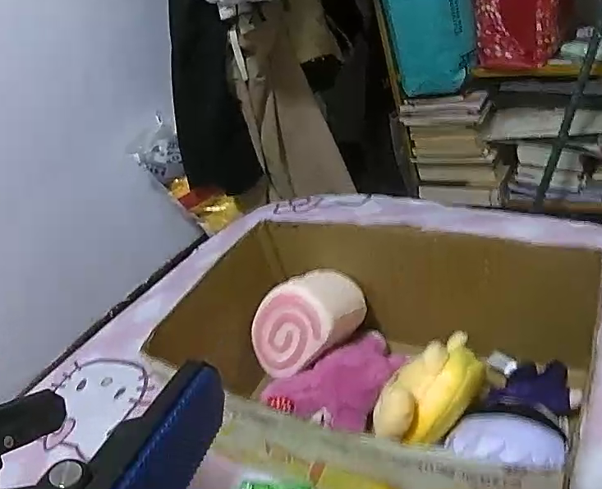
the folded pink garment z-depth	No folded pink garment in view.
measured depth of the open cardboard box at (441, 474)	193 mm.
more distant of pixel (562, 339) / pixel (187, 79)	Pixel (187, 79).
the yellow plush depth value	245 mm.
